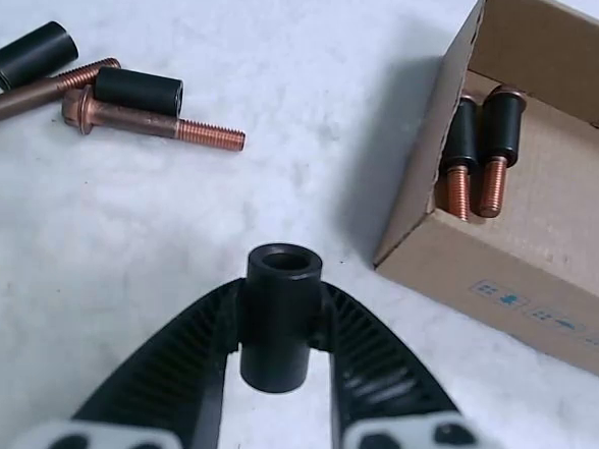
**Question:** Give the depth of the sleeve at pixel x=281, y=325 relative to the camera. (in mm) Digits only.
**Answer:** 119

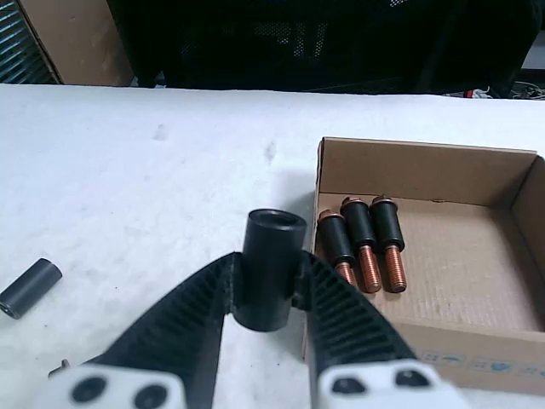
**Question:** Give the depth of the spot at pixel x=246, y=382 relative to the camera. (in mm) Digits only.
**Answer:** 198

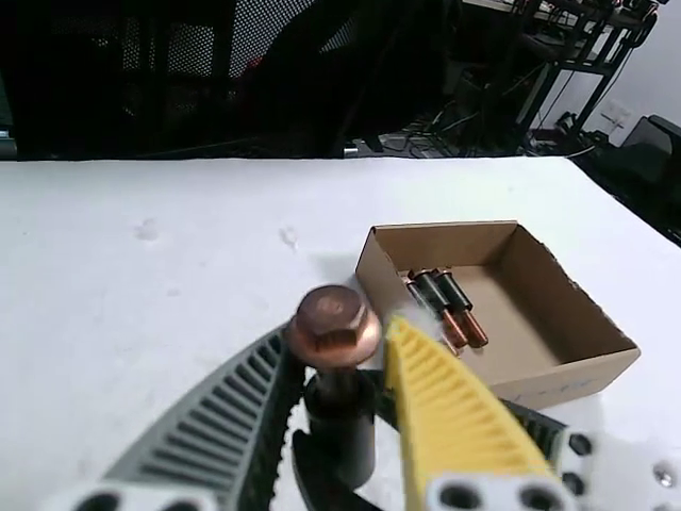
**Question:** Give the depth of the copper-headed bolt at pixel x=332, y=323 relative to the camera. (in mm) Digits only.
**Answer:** 104

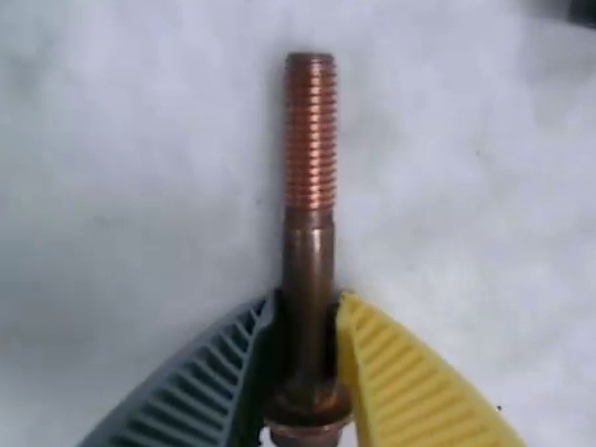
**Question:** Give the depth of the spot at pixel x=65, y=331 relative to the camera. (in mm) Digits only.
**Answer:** 128

